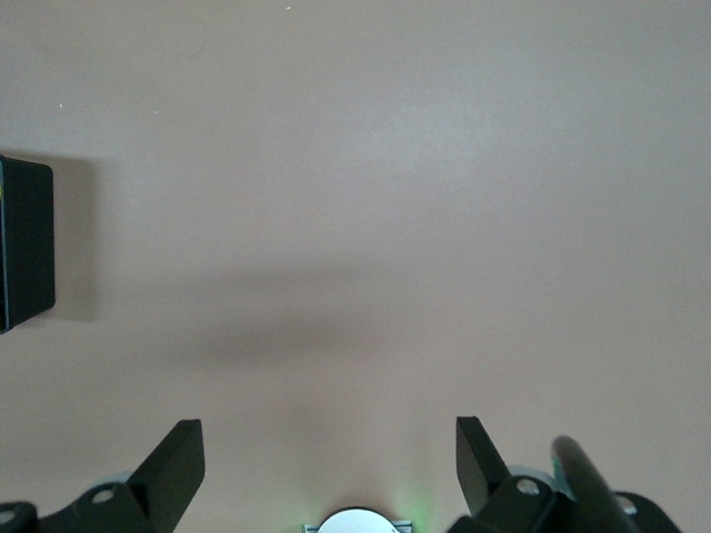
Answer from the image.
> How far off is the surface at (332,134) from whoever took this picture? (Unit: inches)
24.4 inches.
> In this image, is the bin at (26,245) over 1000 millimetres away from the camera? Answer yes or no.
No.
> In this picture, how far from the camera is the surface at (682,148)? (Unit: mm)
604 millimetres.
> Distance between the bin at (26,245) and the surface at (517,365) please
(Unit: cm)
73.2 centimetres.
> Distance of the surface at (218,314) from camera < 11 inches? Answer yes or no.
No.
